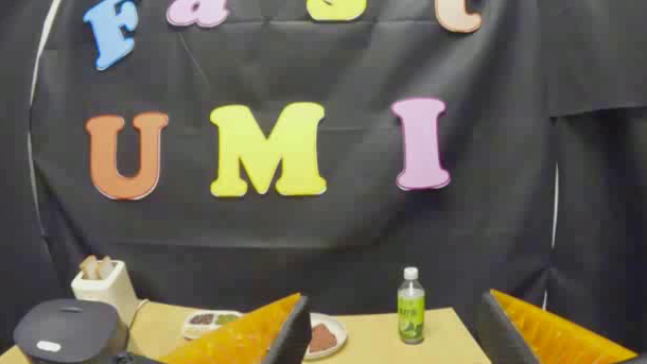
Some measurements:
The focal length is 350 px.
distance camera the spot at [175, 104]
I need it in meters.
That's 0.972 meters.
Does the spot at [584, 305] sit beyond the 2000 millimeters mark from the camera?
No.
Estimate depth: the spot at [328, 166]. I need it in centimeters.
Roughly 99.6 centimeters.
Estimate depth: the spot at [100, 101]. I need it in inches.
It's roughly 36.8 inches from the lens.
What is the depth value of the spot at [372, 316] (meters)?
Somewhere near 0.863 meters.
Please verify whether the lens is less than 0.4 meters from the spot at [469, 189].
No.
